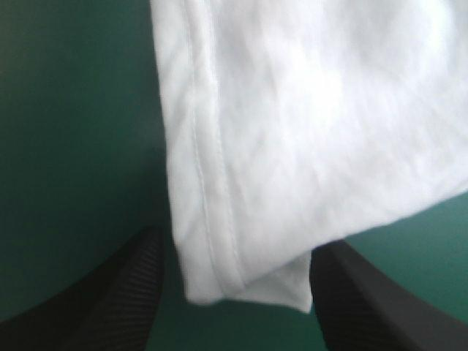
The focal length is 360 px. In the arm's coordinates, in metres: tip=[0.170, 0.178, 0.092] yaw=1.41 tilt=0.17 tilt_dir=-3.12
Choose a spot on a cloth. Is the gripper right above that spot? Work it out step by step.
Cloth: at (316, 120)
Where the gripper would land: (237, 249)
Offset right in the image ~ 0.026 m
Offset up in the image ~ 0.045 m
Image right, in the arm's axes = (cos(yaw), sin(yaw)) = (cos(1.41), sin(1.41)) = (0.160, 0.987)
Image up, in the arm's axes = (-sin(yaw), cos(yaw)) = (-0.987, 0.160)
Move = offset right * image right + offset up * image up = 0.026 * (0.160, 0.987) + 0.045 * (-0.987, 0.160) = (-0.040, 0.033) m
Goal = tip + move = (0.170, 0.178) + (-0.040, 0.033) = (0.130, 0.211) m
Distance to move = sqrt((-0.040)**2 + 0.033**2) = 0.052 m
Lined up (within 0.02 m)? 0.052 >= 0.02, so no
